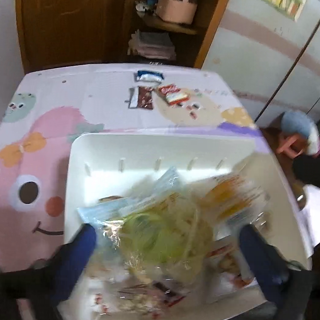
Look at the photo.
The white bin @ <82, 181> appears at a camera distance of 25 centimetres.
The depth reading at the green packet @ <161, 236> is 19 centimetres.
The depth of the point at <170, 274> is 17 centimetres.
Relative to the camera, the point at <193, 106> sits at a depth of 45 centimetres.
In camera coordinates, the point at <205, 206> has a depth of 24 centimetres.
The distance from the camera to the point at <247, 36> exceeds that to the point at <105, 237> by 63 centimetres.
